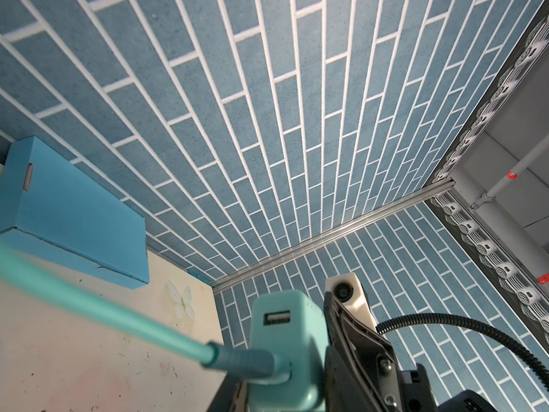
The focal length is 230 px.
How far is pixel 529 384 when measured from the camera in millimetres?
534

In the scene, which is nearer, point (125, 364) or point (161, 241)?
point (125, 364)

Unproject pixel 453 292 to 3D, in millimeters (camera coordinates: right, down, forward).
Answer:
(548, 248, 663)

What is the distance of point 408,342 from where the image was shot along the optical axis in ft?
2.059

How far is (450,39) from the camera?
1.272 feet

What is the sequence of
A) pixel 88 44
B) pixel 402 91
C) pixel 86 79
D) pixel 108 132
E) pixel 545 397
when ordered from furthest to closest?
pixel 545 397
pixel 402 91
pixel 108 132
pixel 86 79
pixel 88 44

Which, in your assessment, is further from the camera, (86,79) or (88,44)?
(86,79)

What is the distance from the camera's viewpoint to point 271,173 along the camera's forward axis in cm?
49.0

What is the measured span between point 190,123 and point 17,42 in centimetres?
16.3

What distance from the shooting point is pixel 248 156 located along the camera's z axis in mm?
432

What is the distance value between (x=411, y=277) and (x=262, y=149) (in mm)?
623

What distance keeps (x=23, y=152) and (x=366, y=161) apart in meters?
0.593

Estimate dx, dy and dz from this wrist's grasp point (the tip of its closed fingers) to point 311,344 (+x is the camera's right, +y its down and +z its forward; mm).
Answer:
(9, -9, -12)

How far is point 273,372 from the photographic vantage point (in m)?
0.067

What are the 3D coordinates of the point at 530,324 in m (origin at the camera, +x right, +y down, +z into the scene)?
(0.713, 0.306, 0.584)

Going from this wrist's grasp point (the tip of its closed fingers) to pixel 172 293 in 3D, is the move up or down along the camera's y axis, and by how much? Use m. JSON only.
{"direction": "down", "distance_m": 0.125}

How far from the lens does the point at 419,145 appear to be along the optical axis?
59.8cm

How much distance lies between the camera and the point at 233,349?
61 mm

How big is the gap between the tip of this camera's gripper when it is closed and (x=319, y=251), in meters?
0.731

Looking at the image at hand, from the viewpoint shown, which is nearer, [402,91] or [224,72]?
[224,72]

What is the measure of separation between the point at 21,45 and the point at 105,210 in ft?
0.647

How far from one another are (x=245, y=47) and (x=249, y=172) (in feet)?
0.697

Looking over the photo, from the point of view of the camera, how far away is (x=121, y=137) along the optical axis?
32.8 centimetres

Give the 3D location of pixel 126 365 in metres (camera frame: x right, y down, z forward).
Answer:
(-0.205, 0.208, 0.318)

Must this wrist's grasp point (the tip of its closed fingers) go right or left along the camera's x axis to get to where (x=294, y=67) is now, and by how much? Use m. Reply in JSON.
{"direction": "right", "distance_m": 0.024}

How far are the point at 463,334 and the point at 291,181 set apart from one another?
2.105 feet

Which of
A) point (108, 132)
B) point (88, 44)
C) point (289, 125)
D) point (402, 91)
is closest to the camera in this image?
point (88, 44)
